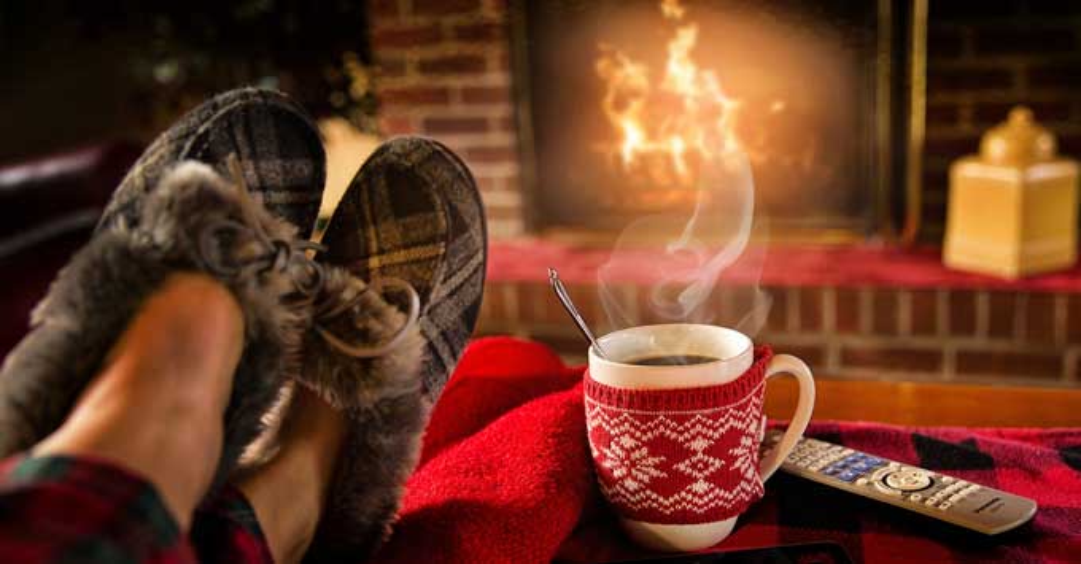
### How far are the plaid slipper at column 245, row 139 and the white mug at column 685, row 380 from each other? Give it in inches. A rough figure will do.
about 12 inches

